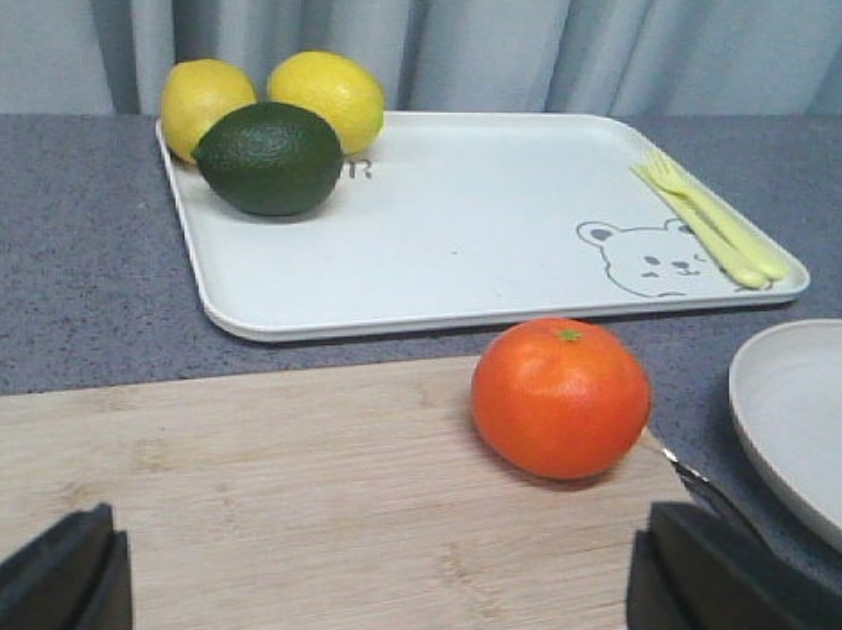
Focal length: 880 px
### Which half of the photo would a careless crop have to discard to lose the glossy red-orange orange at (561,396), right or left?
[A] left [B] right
B

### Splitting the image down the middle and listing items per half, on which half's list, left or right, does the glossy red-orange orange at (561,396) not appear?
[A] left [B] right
A

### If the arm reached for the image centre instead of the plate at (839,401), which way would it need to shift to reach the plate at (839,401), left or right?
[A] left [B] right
B

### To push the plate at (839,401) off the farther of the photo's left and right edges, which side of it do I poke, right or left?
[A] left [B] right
B

